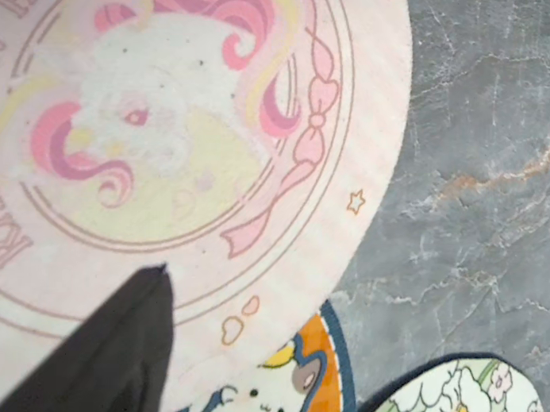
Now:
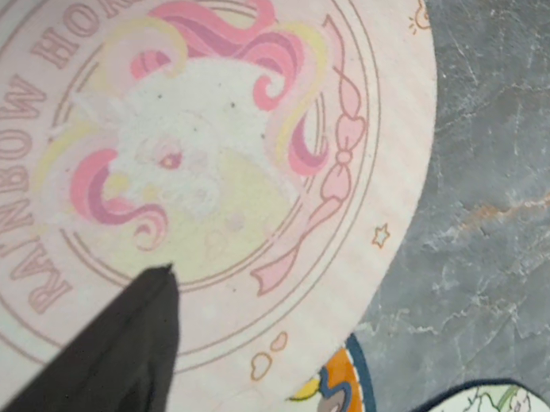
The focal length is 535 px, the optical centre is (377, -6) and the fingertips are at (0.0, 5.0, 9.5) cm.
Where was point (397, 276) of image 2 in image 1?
[373, 244]
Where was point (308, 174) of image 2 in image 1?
[280, 136]
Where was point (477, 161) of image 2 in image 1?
[454, 130]
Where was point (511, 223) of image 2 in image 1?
[490, 194]
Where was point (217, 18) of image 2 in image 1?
out of view
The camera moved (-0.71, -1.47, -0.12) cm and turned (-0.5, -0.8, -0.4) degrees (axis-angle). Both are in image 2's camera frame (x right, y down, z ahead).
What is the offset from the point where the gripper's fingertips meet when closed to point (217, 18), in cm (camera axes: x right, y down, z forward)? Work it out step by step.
In image 1: out of view, so can't triangulate
Depth by eye ≈ 16.5 cm
Right of the camera = (x - centre x) * depth / focal length = (217 - 377) * 16.5 / 535 = -4.9 cm
Down from the camera = (y - centre y) * depth / focal length = (18 - (-6)) * 16.5 / 535 = 0.7 cm
From the fingertips = (right, down, depth) - fingertips = (-4.9, 0.7, 16.5) - (0.0, 5.0, 9.5) = (-4.9, -4.3, 7.0) cm
Is that point where the fingertips would close? no
